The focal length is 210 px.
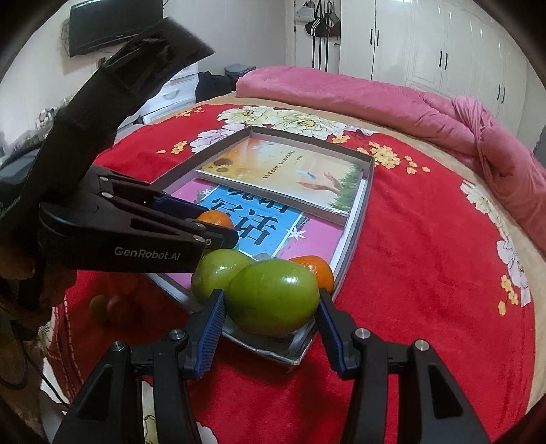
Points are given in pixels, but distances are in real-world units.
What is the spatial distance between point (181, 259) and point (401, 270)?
0.184 metres

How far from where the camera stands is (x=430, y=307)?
0.143 meters

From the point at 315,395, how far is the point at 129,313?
0.154m

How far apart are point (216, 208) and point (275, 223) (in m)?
0.070

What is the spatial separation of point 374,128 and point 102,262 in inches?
24.93

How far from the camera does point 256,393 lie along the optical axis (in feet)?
0.364

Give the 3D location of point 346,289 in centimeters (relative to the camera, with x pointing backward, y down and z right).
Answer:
(-16.2, 4.2, 6.2)

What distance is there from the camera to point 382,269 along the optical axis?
0.172 metres

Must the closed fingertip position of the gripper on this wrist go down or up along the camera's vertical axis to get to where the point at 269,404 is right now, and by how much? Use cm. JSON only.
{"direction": "down", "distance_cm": 7.0}

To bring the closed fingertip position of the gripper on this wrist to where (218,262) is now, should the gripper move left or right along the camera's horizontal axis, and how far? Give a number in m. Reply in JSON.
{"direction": "left", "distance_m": 0.036}

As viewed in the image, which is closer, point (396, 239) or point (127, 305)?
point (127, 305)

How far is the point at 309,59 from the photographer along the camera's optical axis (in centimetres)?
226.6

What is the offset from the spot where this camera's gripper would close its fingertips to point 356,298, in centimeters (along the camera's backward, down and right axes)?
(-2.6, 1.2, 6.8)

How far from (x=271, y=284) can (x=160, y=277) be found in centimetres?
11.9

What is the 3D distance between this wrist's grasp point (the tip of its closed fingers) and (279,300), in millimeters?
42

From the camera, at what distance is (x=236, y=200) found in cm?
23.6

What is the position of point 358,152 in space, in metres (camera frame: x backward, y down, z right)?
(-0.286, -0.133, 0.136)

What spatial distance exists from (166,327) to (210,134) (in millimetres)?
362

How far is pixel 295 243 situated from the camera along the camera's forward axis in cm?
19.6

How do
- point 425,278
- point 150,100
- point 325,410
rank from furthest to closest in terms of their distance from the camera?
point 150,100
point 425,278
point 325,410

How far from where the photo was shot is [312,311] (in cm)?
9.4

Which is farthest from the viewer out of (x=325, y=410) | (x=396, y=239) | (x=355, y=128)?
(x=355, y=128)

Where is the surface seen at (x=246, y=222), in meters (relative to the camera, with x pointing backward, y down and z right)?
(-0.212, -0.017, -0.025)

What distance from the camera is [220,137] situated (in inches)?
14.11

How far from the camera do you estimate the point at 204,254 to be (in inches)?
5.71

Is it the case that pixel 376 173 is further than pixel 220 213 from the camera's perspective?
Yes

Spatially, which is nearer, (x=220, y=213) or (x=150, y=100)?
(x=220, y=213)
